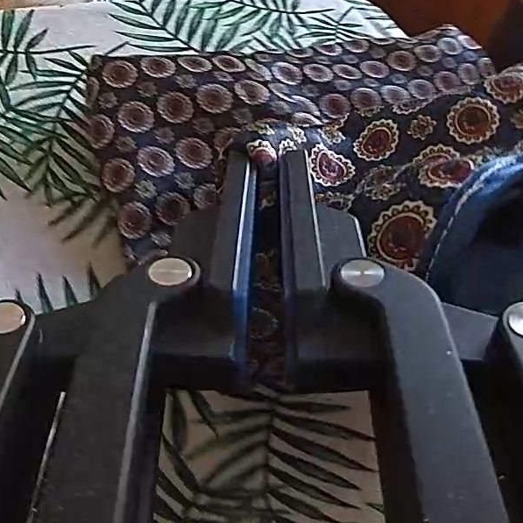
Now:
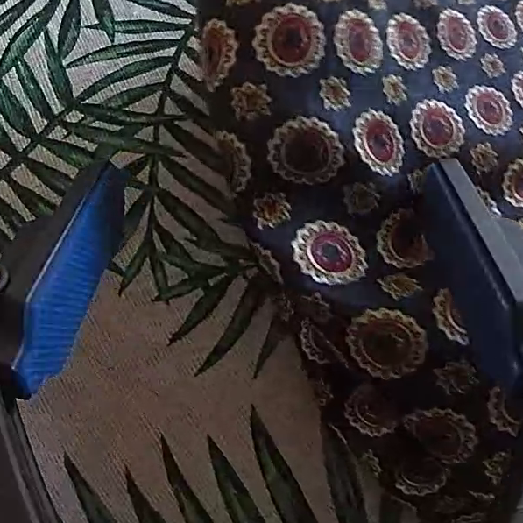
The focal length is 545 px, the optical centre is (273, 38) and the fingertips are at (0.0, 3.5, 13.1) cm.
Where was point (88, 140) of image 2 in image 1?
[17, 126]
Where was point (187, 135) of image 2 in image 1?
[72, 130]
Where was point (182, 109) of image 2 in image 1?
[71, 116]
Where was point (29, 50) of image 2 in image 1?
out of view
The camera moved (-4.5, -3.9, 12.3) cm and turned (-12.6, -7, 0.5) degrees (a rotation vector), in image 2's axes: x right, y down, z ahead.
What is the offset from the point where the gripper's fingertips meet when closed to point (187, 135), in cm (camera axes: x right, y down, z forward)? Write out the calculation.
Match in image 1: (72, 130)
Lens distortion: significant, but it mostly cancels in the depth
Corrected for the turn = (72, 130) rotated by (12.6, 7, -0.5) degrees = (147, 9)
Parallax in y = 9 - 135 = -126 px
Pixels from centre = 9 - 38 = -29 px
Depth = (focal length * move down - pixels from centre * move ahead) / parallax = (545 * (-3.9) - (-29) * 12.3) / (-126) = (-2125.5 - (-356.7)) / (-126) = -1768.8 / (-126) = 14.0 cm
Right of the camera = (x - centre x) * depth / focal length = (187 - 273) * 14.0 / 545 = -2.2 cm
Down from the camera = (y - centre y) * depth / focal length = (135 - 38) * 14.0 / 545 = 2.5 cm
From the fingertips = (right, down, depth) - fingertips = (-2.2, 2.5, 14.0) - (0.0, 3.5, 13.1) = (-2.2, -1.0, 0.9) cm
If I closed now, would that point be between the fingertips? maybe
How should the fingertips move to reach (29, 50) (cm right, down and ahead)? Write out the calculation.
Match in image 1: out of view, so can't triangulate
Depth ~ 15.2 cm
Right of the camera ~ -7.3 cm
Down from the camera ~ 0.4 cm
From the fingertips = (right, down, depth) - fingertips = (-7.3, 0.4, 15.2) - (0.0, 3.5, 13.1) = (-7.3, -3.1, 2.1) cm
If I closed now, would that point be between the fingertips? no
